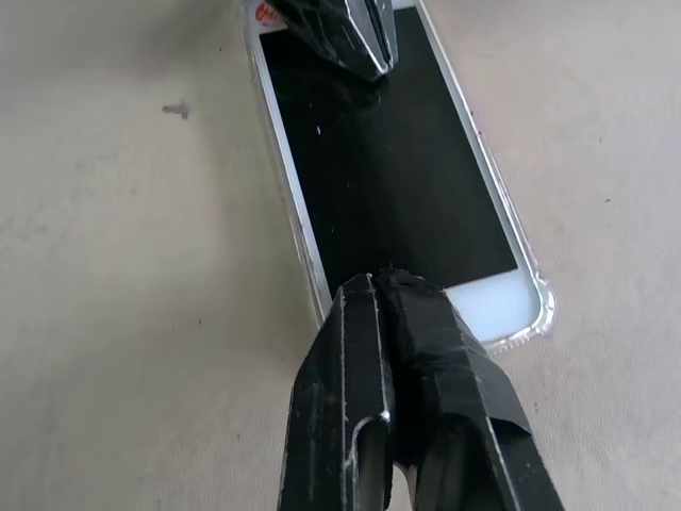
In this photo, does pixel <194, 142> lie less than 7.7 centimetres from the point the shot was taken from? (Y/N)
N

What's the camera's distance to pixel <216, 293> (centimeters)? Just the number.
11.7

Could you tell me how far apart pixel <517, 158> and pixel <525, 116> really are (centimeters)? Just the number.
1.7

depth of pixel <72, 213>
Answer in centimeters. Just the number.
12.6

